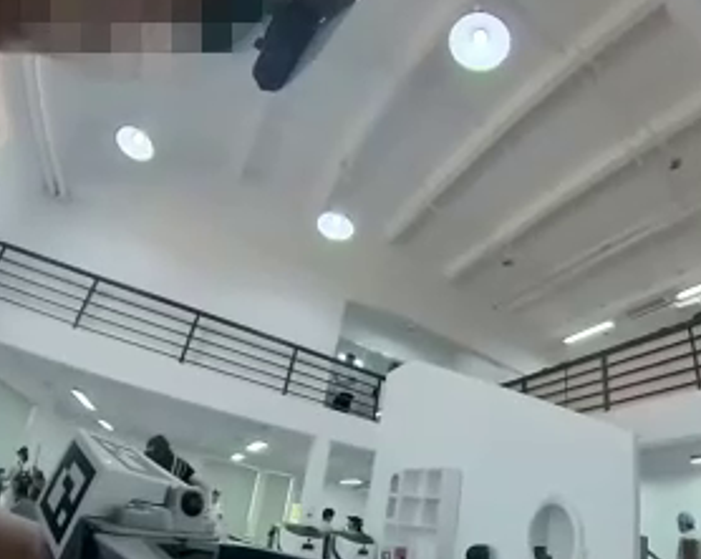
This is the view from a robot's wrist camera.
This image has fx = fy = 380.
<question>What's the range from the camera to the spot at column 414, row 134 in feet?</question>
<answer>18.3</answer>
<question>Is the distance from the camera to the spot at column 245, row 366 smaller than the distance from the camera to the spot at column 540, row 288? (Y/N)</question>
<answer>Y</answer>
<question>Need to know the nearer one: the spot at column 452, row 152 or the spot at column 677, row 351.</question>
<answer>spot at column 677, row 351</answer>
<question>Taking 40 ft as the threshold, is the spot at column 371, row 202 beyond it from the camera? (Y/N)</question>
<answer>N</answer>
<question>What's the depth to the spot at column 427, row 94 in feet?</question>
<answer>16.7</answer>
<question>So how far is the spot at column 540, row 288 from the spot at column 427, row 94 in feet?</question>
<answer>13.2</answer>
